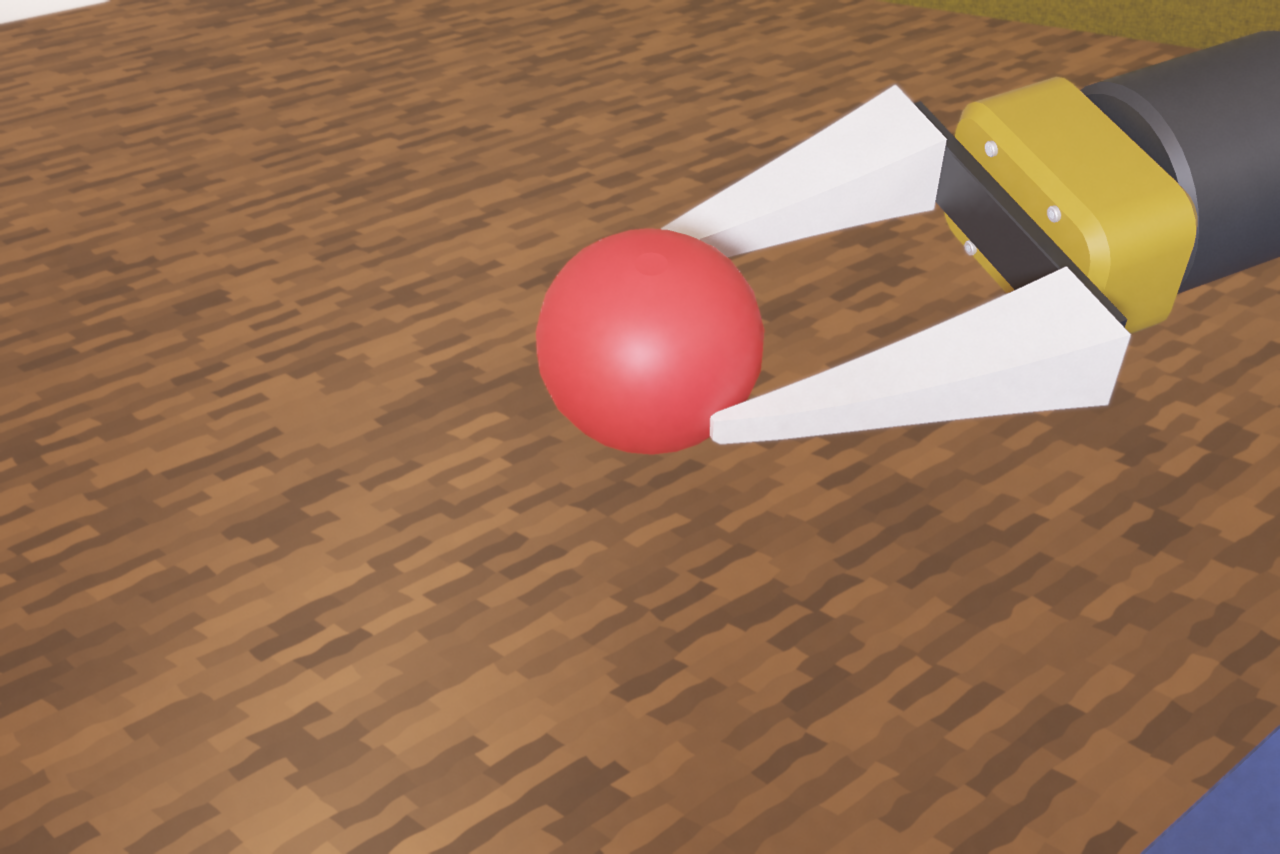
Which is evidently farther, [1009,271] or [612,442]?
[1009,271]

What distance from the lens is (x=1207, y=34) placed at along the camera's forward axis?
3513 millimetres

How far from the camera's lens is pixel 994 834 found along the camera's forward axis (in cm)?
143.5

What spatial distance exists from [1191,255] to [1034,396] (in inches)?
3.03

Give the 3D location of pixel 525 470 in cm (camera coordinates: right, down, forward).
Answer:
(-14.0, 5.3, 201.5)

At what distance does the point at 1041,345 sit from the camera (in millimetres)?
473

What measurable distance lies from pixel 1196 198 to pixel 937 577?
131.7cm

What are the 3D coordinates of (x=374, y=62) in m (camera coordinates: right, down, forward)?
(-0.582, -0.798, 3.605)

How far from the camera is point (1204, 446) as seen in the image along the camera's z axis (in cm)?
202.4

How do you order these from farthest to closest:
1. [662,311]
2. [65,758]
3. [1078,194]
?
[65,758], [1078,194], [662,311]

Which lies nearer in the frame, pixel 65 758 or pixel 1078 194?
pixel 1078 194

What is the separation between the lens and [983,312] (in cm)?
48.3

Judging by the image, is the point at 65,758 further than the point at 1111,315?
Yes

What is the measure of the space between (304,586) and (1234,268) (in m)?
1.410

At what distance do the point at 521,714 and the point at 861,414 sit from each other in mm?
1177

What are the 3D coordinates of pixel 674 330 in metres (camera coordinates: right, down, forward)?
(0.009, -0.026, 0.450)

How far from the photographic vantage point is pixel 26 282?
2572 mm

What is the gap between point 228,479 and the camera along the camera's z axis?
6.609 feet

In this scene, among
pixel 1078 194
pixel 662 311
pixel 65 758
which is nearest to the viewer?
pixel 662 311

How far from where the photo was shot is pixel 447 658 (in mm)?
1681

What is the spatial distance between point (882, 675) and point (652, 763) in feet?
0.860

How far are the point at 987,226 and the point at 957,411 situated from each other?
77mm

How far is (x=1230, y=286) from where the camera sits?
2441mm
